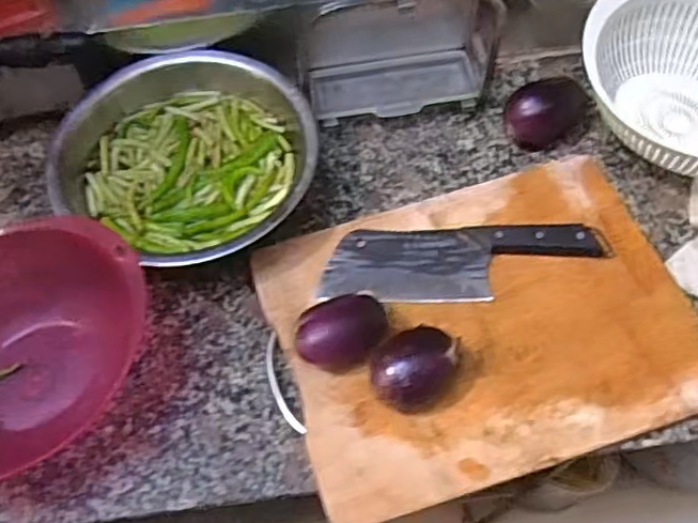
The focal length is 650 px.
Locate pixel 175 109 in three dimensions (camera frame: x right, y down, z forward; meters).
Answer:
(-0.200, -0.173, 0.740)

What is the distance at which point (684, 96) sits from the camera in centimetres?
80.1

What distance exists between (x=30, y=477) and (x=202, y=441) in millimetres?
162

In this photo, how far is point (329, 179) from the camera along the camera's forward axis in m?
0.75

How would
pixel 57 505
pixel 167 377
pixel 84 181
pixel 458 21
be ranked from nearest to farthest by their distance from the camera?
pixel 57 505, pixel 167 377, pixel 84 181, pixel 458 21

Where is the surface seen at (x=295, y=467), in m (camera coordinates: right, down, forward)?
(-0.050, 0.189, 0.590)

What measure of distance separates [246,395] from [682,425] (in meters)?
0.40

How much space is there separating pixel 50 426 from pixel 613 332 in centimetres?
54.4

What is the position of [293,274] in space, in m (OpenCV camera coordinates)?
(-0.058, 0.014, 0.666)

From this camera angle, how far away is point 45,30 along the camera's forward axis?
71.2cm

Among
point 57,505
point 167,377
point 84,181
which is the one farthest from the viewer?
point 84,181

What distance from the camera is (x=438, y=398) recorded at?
1.886 feet

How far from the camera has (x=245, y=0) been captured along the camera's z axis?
0.73 meters

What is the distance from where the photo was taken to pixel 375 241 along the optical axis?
0.68m

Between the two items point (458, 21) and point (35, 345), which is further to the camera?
point (458, 21)

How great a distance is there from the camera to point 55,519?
22.14 inches

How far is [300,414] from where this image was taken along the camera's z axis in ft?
2.01

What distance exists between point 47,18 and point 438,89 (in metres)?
0.45

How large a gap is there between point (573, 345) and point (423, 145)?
0.29 m

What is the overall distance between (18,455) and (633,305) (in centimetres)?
60.5

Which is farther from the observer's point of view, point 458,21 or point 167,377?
point 458,21

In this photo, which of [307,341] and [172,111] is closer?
[307,341]

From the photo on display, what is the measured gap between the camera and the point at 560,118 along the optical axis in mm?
765
